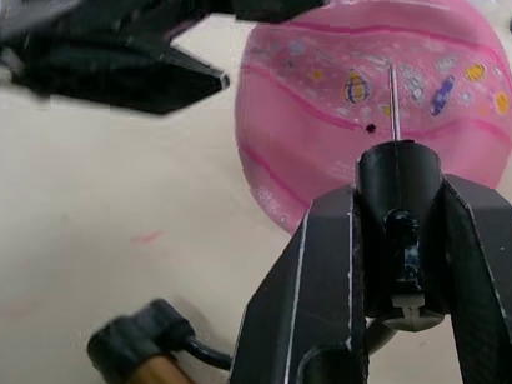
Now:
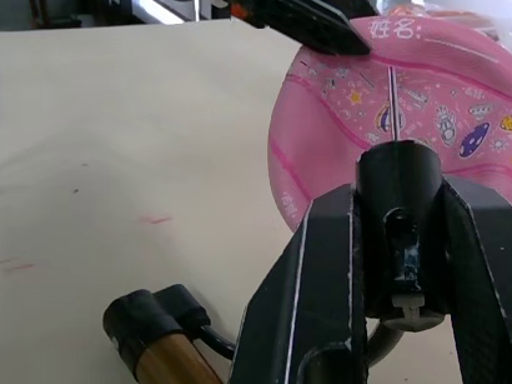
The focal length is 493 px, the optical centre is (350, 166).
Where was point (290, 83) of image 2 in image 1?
[247, 74]
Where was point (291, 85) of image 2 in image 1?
[248, 76]
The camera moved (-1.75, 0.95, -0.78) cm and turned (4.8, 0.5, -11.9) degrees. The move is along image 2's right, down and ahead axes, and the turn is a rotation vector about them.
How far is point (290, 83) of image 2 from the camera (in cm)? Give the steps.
Same point in image 1: (247, 74)
Lens distortion: small
With the camera's turn undone = (247, 74) rotated by (-4.8, -0.5, 11.9) degrees = (261, 96)
Parallax in x = 261 − 290 = -29 px
Pixels from centre = 261 − 350 = -89 px
Depth = (focal length × move right − pixels from centre × move ahead) / parallax = (493 × (-1.75) − (-89) × (-0.78)) / (-29) = (-862.75 − 69.42) / (-29) = -932.17 / (-29) = 32.1 cm
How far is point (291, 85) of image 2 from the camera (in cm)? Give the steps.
Same point in image 1: (248, 76)
Lens distortion: small
With the camera's turn undone = (248, 76) rotated by (-4.8, -0.5, 11.9) degrees = (261, 99)
Parallax in x = 261 − 291 = -30 px
Pixels from centre = 261 − 350 = -89 px
Depth = (focal length × move right − pixels from centre × move ahead) / parallax = (493 × (-1.75) − (-89) × (-0.78)) / (-30) = (-862.75 − 69.42) / (-30) = -932.17 / (-30) = 31.1 cm
